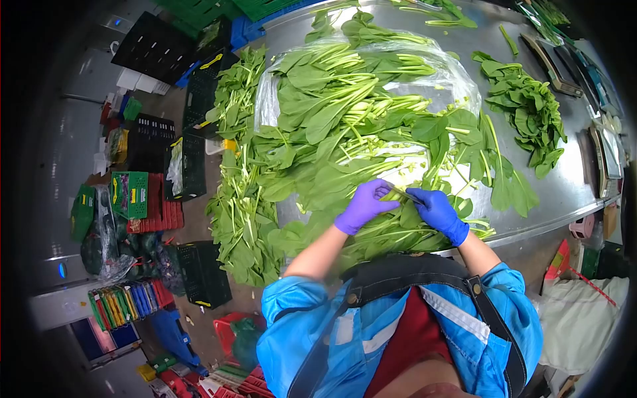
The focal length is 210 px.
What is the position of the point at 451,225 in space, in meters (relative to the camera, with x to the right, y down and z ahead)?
(0.243, 0.026, 0.349)

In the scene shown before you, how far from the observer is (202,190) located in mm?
1592

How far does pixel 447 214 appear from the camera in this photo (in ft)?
1.157

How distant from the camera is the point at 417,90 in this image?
0.496 metres

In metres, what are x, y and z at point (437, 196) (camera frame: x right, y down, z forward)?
(0.219, -0.032, 0.366)

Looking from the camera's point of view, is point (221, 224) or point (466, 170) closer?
point (466, 170)

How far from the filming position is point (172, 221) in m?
1.612

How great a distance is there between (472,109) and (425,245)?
1.414ft

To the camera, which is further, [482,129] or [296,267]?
[482,129]

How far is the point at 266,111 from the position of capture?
60.9 centimetres

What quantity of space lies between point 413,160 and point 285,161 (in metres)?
0.340

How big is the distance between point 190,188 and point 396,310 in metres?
1.811

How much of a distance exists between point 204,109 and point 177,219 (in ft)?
3.780

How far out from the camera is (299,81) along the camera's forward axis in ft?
1.615

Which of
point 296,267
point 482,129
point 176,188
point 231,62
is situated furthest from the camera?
point 176,188

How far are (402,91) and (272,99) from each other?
421 mm

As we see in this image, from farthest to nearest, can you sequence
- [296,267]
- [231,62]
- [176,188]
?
[176,188], [231,62], [296,267]

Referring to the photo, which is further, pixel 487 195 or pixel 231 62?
pixel 231 62

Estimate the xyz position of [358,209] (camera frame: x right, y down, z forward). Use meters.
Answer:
(0.060, -0.006, 0.391)

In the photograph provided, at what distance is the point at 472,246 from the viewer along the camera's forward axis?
328 mm

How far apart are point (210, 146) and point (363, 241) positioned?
1.394 m

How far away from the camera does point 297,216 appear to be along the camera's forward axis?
61.9 cm

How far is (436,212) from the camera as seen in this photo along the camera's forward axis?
36.0 centimetres
